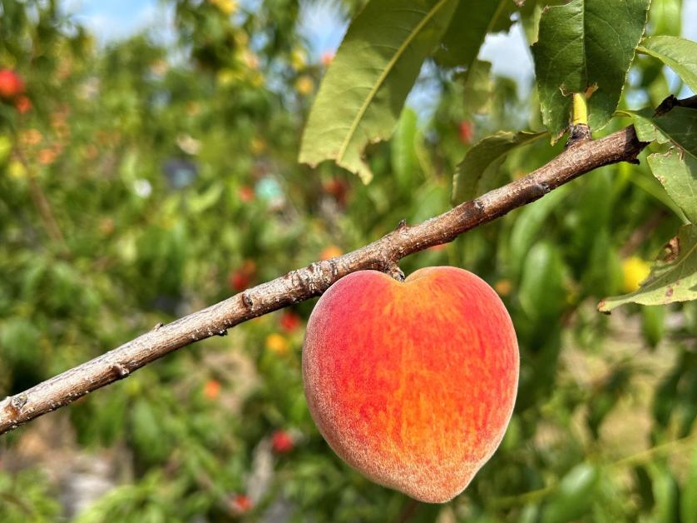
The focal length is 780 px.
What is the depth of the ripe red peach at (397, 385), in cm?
20.2
